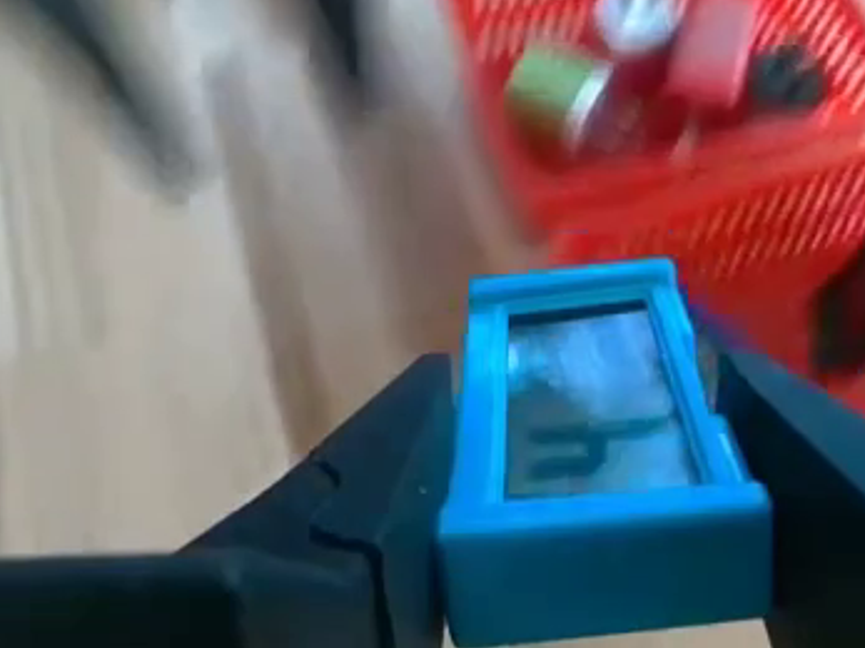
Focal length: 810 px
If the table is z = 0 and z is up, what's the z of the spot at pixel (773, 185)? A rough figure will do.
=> 5 cm
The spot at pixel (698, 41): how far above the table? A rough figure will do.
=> 5 cm
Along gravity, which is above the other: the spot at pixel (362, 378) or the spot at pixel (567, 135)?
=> the spot at pixel (567, 135)
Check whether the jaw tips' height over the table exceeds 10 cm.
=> yes
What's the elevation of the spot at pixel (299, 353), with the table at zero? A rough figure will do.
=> 0 cm
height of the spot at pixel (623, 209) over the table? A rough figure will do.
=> 6 cm
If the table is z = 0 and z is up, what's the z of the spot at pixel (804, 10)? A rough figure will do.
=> 4 cm
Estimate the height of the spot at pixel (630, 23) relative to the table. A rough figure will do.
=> 4 cm
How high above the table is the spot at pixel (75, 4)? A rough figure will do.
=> 16 cm
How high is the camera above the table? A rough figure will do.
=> 27 cm
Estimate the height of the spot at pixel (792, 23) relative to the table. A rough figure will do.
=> 3 cm
